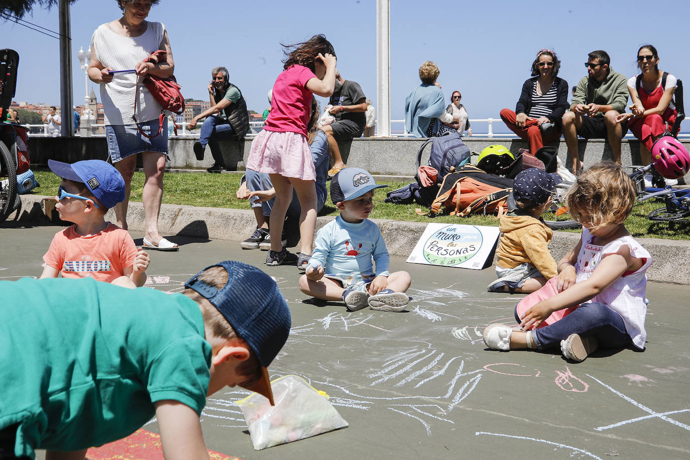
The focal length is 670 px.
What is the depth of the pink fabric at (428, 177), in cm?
697.7
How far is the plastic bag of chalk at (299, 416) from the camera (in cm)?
231.4
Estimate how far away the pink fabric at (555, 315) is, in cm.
342.2
